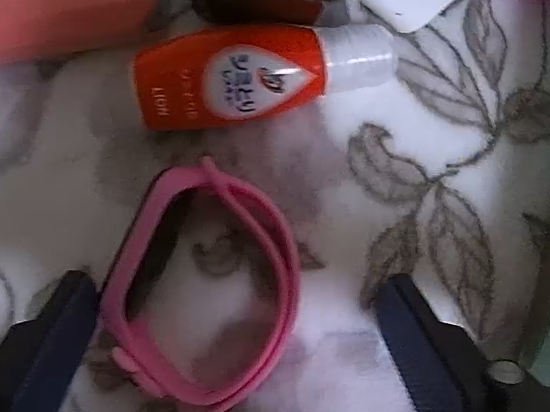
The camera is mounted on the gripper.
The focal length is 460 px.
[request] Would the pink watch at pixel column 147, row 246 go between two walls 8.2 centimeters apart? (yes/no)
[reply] yes
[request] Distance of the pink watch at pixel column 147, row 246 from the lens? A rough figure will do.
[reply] about 12 centimeters
